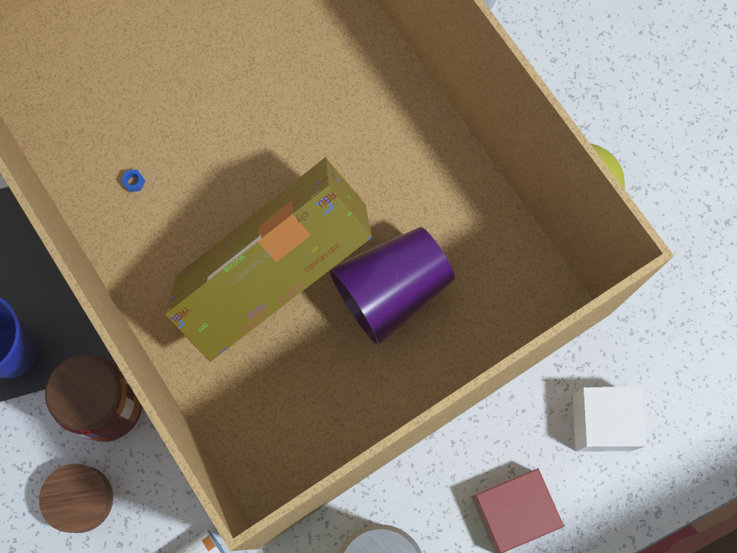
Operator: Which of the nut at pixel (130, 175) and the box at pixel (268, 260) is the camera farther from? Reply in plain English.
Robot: In this photo, of the nut at pixel (130, 175) and the box at pixel (268, 260), the more distant one is the nut.
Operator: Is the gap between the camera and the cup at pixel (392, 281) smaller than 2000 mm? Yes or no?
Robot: yes
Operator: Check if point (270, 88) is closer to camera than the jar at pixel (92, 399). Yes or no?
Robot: no
